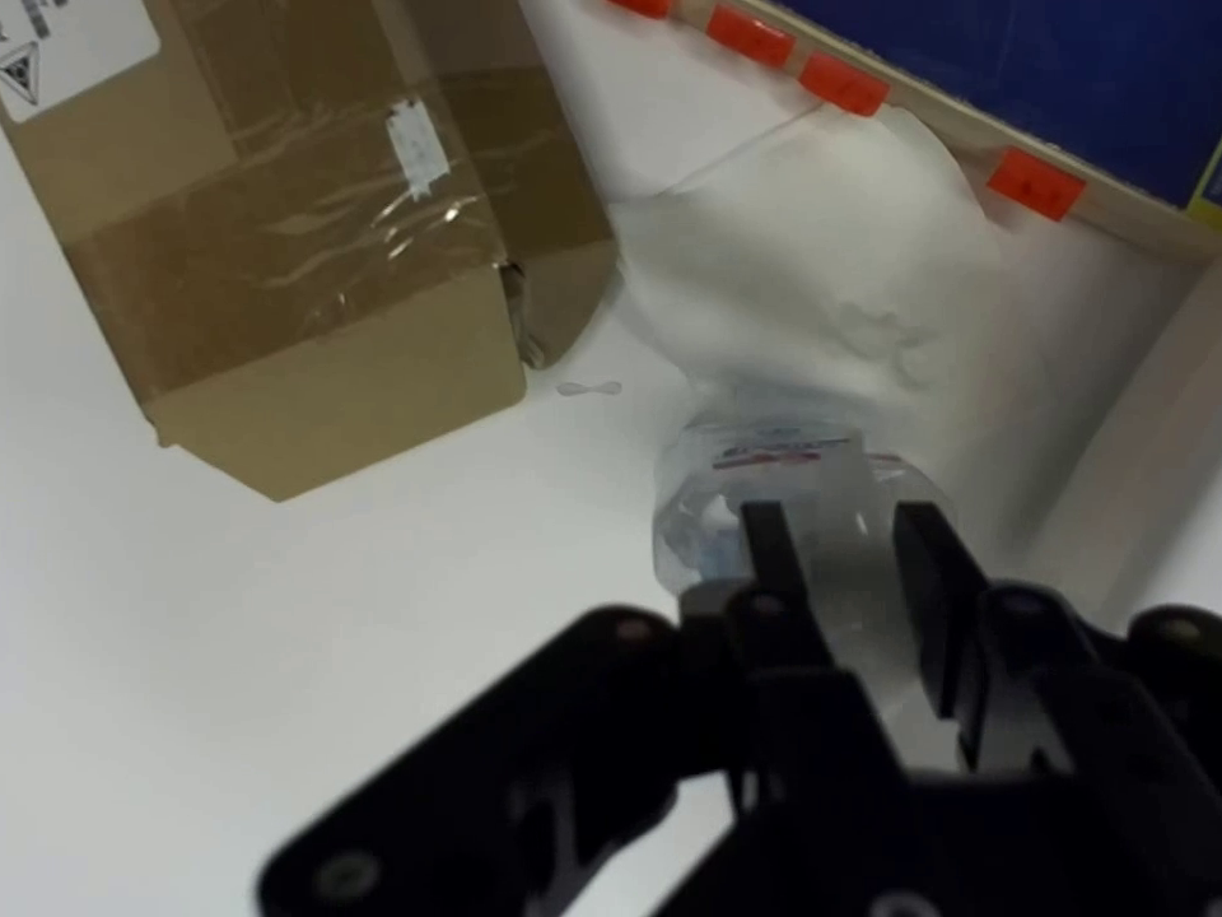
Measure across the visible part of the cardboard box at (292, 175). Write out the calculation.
Physical span ≈ 14.3 cm
Edges: (73, 268), (544, 69)
Span in the image = √((544 - 73)² + (268 - 69)²) = 511 px
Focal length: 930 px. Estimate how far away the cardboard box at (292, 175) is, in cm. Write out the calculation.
Distance from the camera = focal length · physical span / span in the image = 930 · 14.3 / 511 = 26.0 cm
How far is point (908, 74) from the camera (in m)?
0.267
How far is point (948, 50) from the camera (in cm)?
26.5
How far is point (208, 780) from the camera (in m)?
0.343
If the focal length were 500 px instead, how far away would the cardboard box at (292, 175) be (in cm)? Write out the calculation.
Distance from the camera = focal length · physical span / span in the image = 500 · 14.3 / 511 = 14.0 cm
